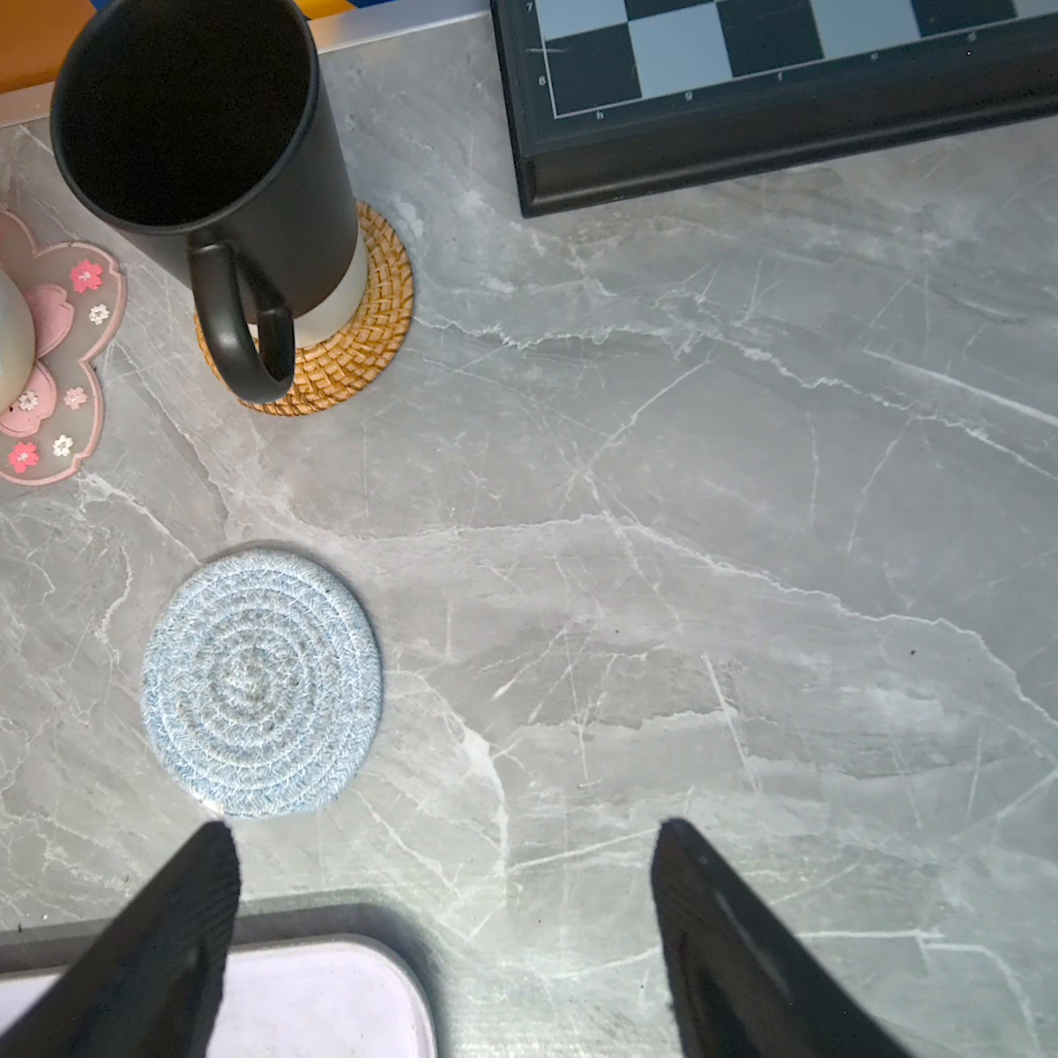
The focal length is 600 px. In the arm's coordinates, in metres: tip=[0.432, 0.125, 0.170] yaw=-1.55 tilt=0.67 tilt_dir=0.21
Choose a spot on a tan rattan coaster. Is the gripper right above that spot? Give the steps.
Tan rattan coaster: at (337, 365)
Spot straight below the gripper: (493, 717)
Gap right in the image ≈ -0.068 m
Gap up in the image ≈ 0.146 m
Image right, in the arm's axes = (cos(yaw), sin(yaw)) = (cos(-1.55), sin(-1.55)) = (0.021, -1.000)
Image up, in the arm's axes = (-sin(yaw), cos(yaw)) = (1.000, 0.021)
Move = gap right × image right + gap up × image up = -0.068 × (0.021, -1.000) + 0.146 × (1.000, 0.021) = (0.145, 0.071) m
New position = tip + move = (0.432, 0.125) + (0.145, 0.071) = (0.577, 0.196) m
Distance to move = √(0.145² + 0.071²) = 0.161 m
Lined up (within 0.02 m)? 0.161 ≥ 0.02, so no
